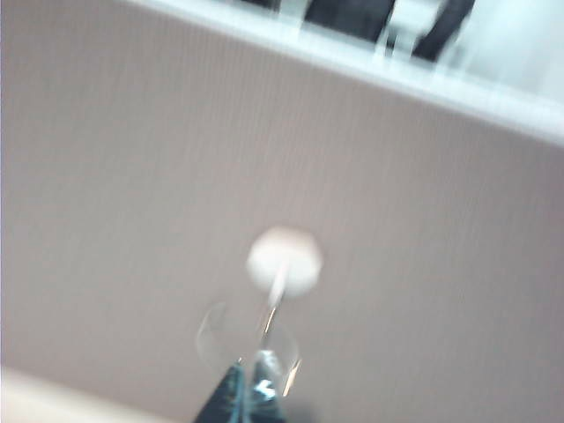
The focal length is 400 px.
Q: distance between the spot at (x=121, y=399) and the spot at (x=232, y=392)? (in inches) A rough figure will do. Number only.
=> 11
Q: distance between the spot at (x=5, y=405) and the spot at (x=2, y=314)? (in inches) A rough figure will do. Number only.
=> 4
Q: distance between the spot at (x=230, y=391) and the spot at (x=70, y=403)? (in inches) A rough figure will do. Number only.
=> 13
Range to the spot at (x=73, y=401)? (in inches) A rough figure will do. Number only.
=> 13
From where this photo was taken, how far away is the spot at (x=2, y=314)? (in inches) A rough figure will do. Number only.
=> 11
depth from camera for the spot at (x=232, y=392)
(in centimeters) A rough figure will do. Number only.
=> 8
